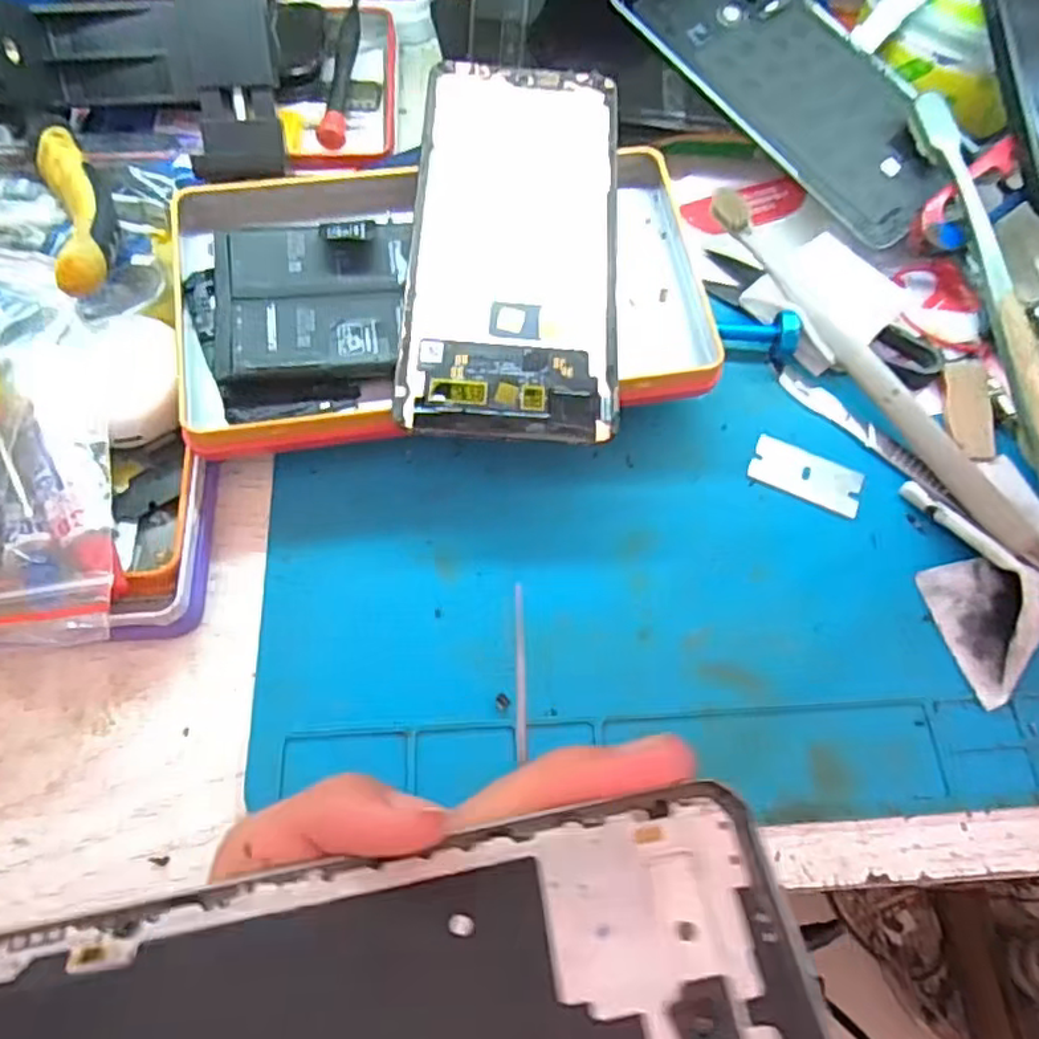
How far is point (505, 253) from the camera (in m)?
0.26
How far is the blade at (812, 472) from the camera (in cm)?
26.8
